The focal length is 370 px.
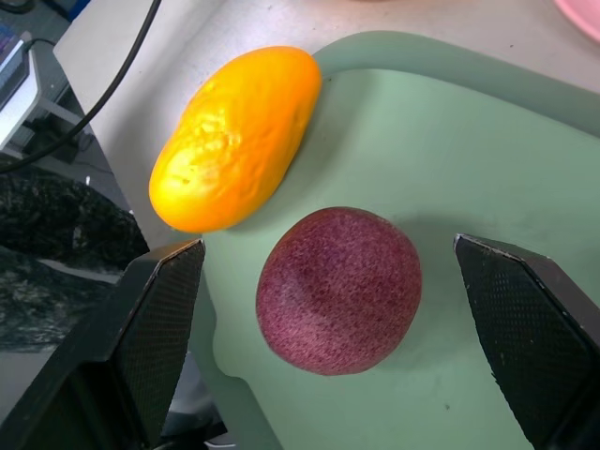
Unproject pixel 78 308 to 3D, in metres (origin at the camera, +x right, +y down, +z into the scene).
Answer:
(-0.353, 0.138, 0.595)

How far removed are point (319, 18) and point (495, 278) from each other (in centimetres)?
21.7

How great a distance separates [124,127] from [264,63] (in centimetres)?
20.5

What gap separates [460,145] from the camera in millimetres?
158

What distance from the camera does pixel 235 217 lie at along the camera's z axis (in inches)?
7.10

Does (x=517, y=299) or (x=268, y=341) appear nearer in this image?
(x=517, y=299)

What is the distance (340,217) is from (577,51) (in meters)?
0.122

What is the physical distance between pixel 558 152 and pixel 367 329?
99 millimetres

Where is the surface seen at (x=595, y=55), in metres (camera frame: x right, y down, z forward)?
(0.119, -0.067, 0.145)

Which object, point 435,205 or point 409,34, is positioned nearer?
point 435,205

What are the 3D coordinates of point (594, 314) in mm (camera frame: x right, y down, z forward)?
(51, 15, 62)

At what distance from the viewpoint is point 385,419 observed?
14.0 centimetres

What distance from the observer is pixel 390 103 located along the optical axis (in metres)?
0.182

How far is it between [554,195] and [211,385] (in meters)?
0.173

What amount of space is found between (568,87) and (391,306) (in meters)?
0.115

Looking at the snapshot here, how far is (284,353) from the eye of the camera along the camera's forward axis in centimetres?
12.5

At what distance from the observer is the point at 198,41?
1.000 ft

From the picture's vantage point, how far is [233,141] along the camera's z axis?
0.166m

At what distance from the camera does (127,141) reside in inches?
12.41

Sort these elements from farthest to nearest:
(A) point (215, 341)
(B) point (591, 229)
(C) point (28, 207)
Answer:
(C) point (28, 207), (A) point (215, 341), (B) point (591, 229)

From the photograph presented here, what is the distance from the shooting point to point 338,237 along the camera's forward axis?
4.91 inches

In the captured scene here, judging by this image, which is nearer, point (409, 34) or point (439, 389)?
point (439, 389)

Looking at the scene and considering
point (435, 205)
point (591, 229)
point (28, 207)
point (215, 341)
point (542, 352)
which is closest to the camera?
point (542, 352)
